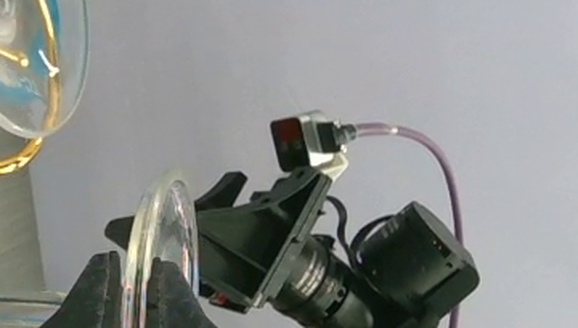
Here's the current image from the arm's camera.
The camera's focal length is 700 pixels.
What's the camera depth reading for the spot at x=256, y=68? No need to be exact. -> 0.84 m.
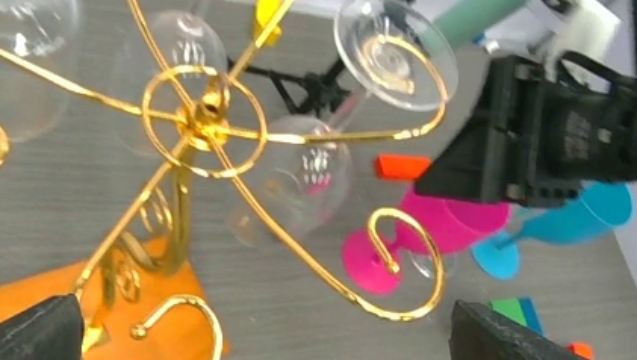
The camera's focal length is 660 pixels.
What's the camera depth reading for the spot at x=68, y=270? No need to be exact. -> 0.53 m.
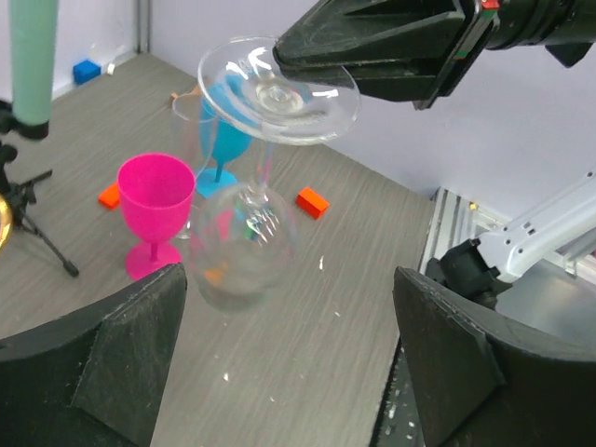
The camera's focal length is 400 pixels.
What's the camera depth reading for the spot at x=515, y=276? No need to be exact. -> 0.51 m.
